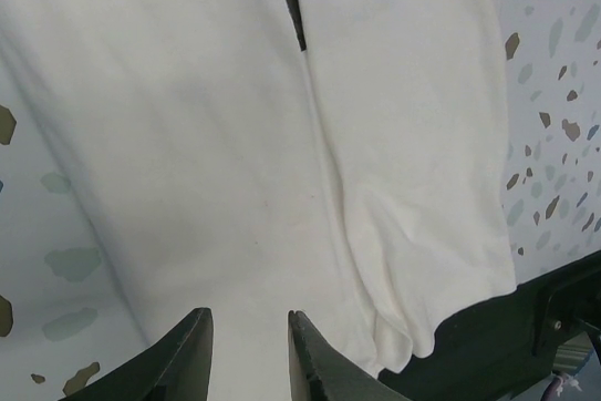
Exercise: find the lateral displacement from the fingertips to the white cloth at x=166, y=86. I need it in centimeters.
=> 3 centimeters left
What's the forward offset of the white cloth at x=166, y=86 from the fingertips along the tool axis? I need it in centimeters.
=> 7 centimeters
